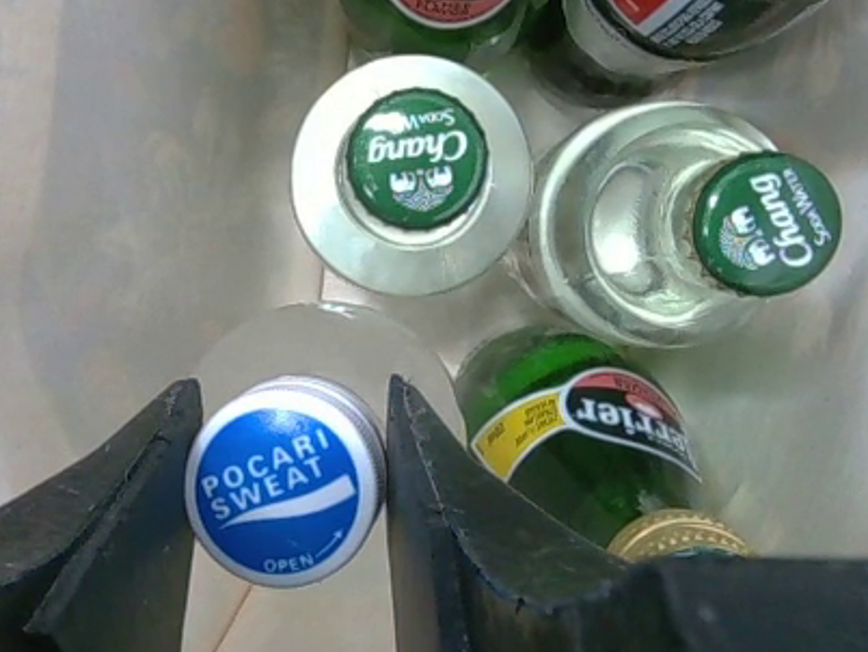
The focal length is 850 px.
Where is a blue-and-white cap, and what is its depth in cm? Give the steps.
Location: (288, 465)
Edges: (285, 378), (285, 586)
Size in pixels = 586 - 378 = 208 px
True size: about 2.9 cm
Depth = focal length * true size / size in pixels = 850 * 2.9 / 208 = 11.9 cm
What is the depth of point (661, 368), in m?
0.273
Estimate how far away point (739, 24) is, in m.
0.188
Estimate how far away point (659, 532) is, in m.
0.152
